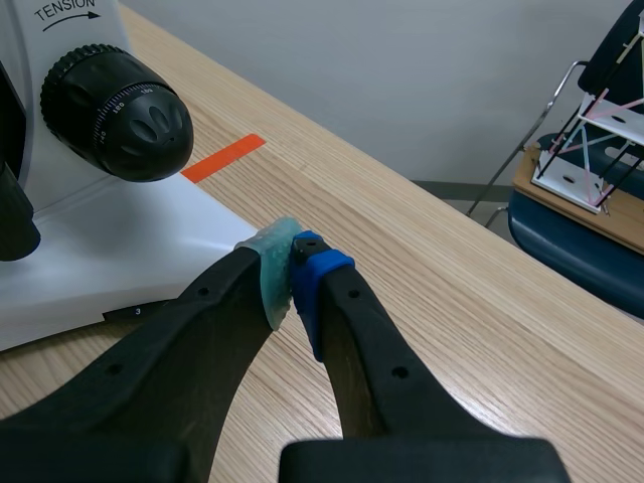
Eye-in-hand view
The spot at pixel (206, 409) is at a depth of 3.3 in.
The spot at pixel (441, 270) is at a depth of 12.9 in.
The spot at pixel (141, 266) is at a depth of 9.0 in.
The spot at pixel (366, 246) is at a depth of 13.1 in.
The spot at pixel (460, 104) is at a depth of 44.3 in.
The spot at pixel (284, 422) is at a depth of 9.2 in.
